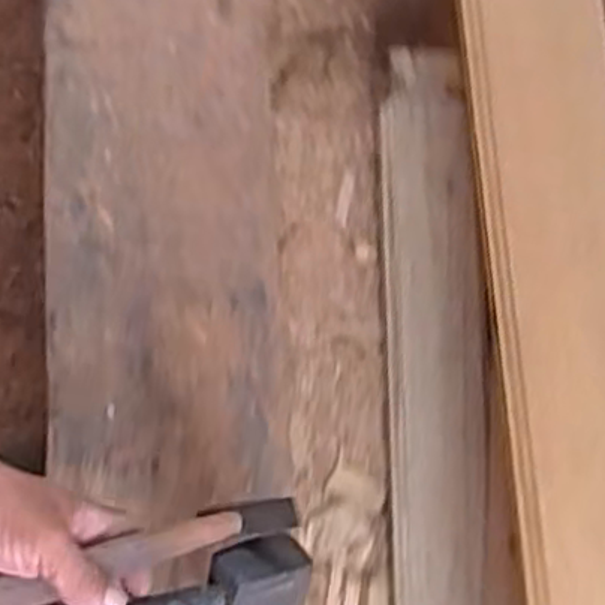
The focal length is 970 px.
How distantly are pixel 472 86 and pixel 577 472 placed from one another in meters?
0.304

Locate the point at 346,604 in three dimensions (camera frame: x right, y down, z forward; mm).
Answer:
(38, 258, 817)

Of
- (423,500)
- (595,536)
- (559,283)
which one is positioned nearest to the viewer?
(595,536)

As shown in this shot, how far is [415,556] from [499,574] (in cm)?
7.1

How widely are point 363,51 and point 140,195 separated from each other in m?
0.293

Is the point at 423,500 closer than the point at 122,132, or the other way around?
the point at 122,132

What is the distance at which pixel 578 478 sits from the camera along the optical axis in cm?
69.9

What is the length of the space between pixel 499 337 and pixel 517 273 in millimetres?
51

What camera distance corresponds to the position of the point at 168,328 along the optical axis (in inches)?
28.68

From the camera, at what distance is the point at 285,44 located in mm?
932

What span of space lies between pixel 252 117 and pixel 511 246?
223mm

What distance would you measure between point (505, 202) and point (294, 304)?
206mm

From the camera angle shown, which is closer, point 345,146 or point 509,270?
point 509,270

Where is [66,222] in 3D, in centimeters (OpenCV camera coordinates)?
(-18.0, -6.1, 73.8)

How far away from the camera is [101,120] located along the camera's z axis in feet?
2.491

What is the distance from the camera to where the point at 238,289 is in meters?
0.742

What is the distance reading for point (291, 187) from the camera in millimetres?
895

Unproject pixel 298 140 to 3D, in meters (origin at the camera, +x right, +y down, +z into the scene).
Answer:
(-0.004, -0.147, 0.902)

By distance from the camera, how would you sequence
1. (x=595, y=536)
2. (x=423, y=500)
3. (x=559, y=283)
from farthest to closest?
(x=423, y=500) > (x=559, y=283) > (x=595, y=536)

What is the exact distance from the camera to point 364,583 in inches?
32.42

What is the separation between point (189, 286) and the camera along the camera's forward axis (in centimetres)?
73.9

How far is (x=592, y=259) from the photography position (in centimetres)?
74.4

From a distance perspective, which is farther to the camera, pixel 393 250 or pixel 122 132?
pixel 393 250
